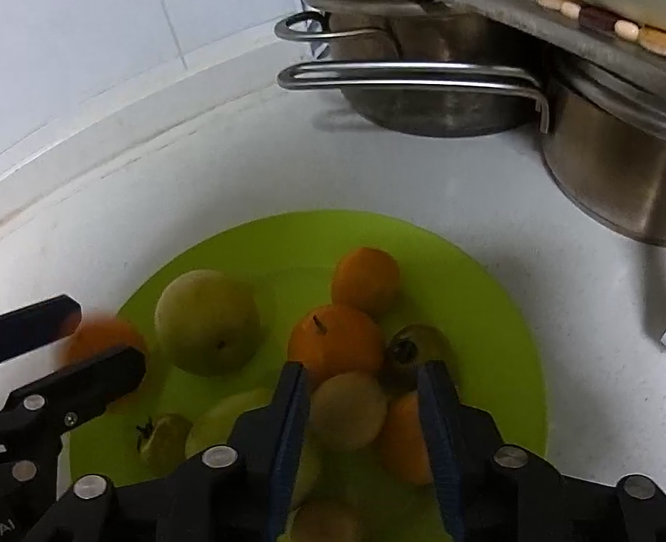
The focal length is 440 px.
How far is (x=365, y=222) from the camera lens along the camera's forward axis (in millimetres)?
232

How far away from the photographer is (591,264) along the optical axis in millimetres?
208

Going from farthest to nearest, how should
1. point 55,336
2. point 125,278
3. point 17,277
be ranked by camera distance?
point 17,277
point 125,278
point 55,336

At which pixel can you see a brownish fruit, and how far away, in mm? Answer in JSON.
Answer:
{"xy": [347, 410], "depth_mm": 144}

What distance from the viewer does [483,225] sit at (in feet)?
0.790

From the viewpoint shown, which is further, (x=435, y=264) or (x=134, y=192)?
(x=134, y=192)

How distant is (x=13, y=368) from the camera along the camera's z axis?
24.0cm

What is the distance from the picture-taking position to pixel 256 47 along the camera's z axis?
381 mm

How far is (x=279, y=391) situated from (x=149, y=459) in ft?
0.328

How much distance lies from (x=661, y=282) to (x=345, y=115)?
0.264 metres

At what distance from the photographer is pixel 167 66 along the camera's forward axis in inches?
14.44

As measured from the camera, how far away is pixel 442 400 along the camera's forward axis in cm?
9.1

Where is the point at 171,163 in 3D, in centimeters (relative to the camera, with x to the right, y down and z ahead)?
(-13.9, -9.0, 35.2)

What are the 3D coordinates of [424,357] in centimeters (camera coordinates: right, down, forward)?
(3.4, 3.3, 16.3)

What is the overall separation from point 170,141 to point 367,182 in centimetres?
20.9

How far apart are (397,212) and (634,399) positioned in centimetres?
16.8

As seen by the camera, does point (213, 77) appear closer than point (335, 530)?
No

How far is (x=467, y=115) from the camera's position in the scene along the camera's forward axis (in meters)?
0.277
